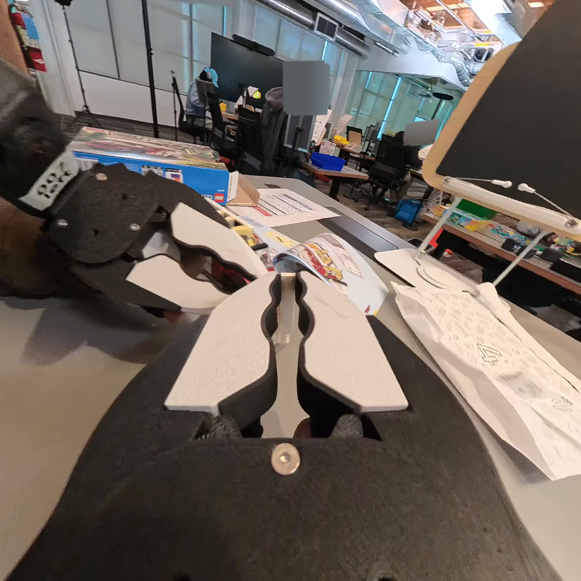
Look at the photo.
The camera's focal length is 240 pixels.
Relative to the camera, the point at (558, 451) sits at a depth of 22.2 cm.
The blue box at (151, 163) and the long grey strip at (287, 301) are 45.6 cm apart.
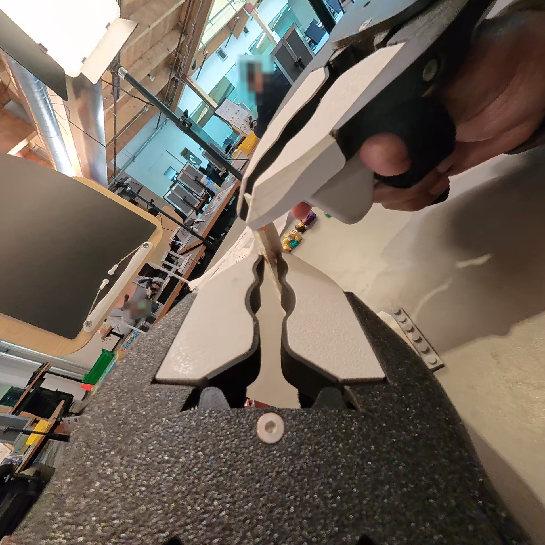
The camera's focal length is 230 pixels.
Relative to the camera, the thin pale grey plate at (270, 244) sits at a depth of 13.3 cm.
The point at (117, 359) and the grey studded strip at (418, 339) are 182.9 cm apart.
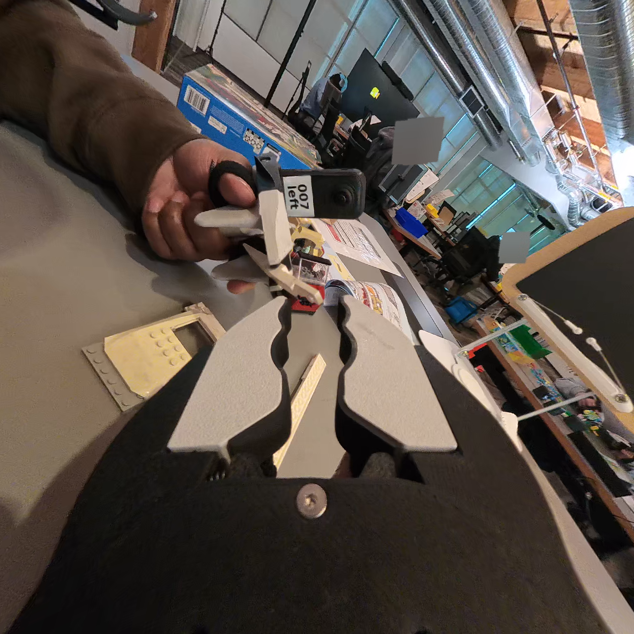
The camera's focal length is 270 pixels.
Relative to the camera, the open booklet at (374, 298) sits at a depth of 36.6 cm.
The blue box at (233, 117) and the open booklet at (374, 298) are 37.8 cm apart.
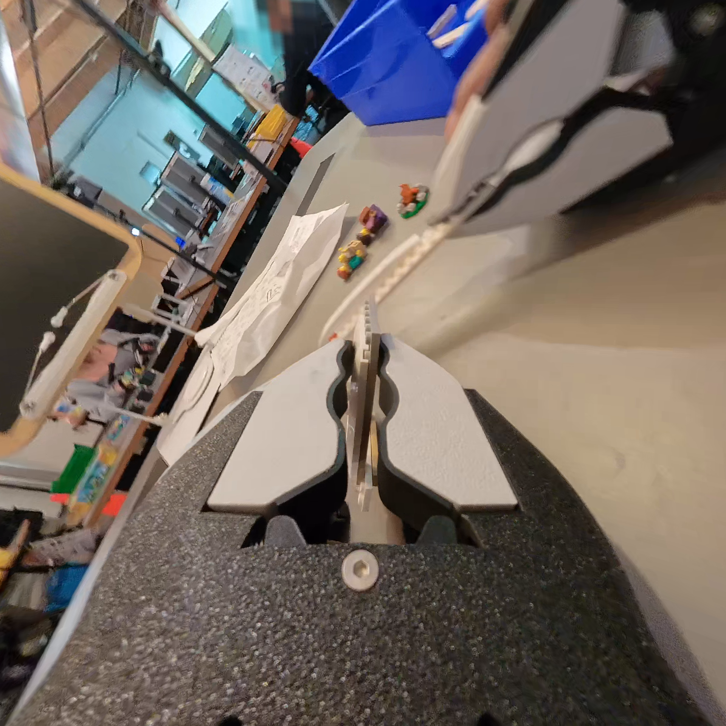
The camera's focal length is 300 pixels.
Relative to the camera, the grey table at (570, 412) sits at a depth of 12.4 cm.
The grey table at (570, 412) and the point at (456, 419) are 7.1 cm apart.
